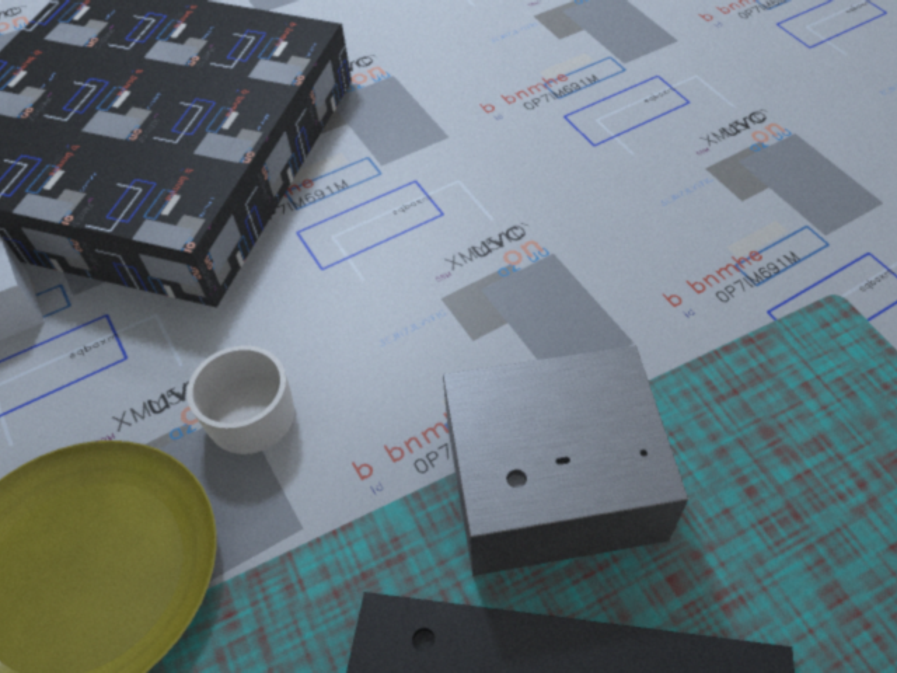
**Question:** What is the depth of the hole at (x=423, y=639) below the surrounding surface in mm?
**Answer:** 5

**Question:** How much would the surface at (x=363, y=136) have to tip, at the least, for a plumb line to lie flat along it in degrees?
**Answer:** 90

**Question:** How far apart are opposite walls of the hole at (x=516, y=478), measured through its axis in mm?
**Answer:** 10

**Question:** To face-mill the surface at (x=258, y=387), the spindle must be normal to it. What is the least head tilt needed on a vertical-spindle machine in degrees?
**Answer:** 0

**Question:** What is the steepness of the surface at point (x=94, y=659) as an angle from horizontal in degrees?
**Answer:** 1

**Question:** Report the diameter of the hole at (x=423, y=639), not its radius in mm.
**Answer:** 11

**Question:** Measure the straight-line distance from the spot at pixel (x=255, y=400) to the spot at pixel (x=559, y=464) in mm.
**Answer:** 189

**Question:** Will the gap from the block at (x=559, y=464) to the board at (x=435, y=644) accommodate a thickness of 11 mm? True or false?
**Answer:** True

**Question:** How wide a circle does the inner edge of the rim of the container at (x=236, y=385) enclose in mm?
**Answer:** 48

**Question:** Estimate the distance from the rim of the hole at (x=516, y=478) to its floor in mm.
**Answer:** 6

